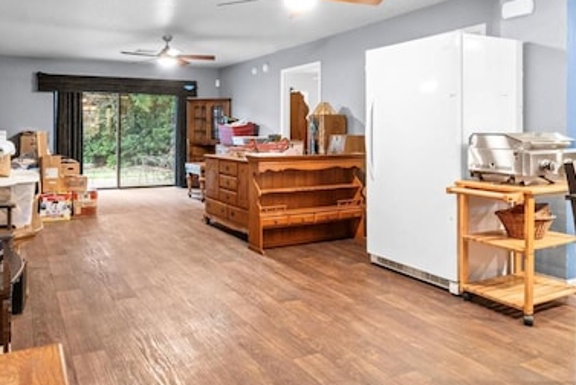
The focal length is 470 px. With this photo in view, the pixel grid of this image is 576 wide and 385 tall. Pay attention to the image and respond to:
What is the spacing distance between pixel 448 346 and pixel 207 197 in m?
3.63

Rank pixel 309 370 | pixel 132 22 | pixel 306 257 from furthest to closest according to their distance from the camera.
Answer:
pixel 132 22 → pixel 306 257 → pixel 309 370

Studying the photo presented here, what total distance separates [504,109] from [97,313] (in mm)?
3369

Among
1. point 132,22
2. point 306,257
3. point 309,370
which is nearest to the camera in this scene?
point 309,370

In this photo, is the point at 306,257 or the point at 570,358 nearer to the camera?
the point at 570,358

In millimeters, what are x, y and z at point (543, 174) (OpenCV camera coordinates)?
(1628, -131, 3297)

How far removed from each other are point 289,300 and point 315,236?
1.80 metres

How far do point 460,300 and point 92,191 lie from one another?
4943 mm

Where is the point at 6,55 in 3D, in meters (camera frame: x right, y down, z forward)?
(-4.89, -2.37, 7.45)

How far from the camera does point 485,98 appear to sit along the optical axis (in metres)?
3.69

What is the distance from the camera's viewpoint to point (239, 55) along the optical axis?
812cm

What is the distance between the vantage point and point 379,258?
4323 mm

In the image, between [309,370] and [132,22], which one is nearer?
[309,370]

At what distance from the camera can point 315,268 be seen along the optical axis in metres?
4.19

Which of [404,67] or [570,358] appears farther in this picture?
[404,67]

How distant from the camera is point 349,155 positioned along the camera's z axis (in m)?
5.15

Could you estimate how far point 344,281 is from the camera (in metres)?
3.85

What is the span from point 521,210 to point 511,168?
0.27m

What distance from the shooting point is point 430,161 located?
3.75 meters

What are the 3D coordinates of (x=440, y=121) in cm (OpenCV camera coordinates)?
(111, -54, 363)

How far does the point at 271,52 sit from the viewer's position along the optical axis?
7.79 metres

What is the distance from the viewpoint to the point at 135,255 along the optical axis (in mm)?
4369

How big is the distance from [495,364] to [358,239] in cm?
271
